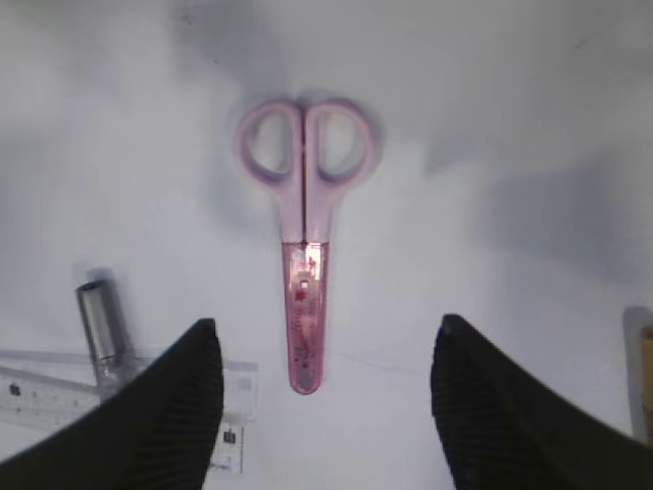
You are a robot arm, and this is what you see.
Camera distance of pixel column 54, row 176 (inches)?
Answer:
I'd estimate 7.9 in.
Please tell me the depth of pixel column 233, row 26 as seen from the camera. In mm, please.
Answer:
It's 179 mm away.
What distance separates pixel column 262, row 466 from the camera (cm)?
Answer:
Roughly 23.2 cm.
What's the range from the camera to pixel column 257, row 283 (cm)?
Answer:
Around 20.6 cm.
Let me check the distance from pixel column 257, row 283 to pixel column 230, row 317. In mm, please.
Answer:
Around 20 mm, point to point.
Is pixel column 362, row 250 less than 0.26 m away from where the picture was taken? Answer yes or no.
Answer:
yes
